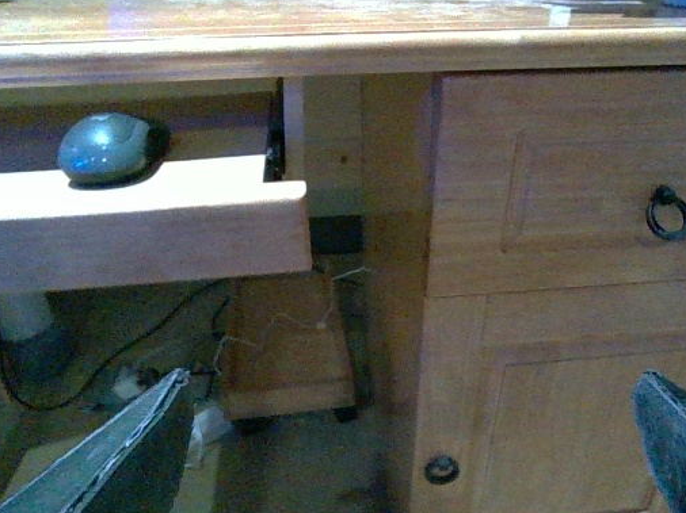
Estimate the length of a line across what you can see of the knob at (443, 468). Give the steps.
Real size: about 4.0 cm
Endpoints: (426, 477), (457, 462)
Size in pixels = sqrt((457 - 426)^2 + (477 - 462)^2) = 34 px
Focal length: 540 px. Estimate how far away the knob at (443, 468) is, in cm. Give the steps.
Depth = focal length * real size / size in pixels = 540 * 4.0 / 34 = 63.5 cm
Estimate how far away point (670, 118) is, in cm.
42.0
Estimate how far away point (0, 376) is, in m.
1.13
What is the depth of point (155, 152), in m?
0.36
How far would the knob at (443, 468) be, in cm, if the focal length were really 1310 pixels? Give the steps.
Depth = focal length * real size / size in pixels = 1310 * 4.0 / 34 = 154.1 cm
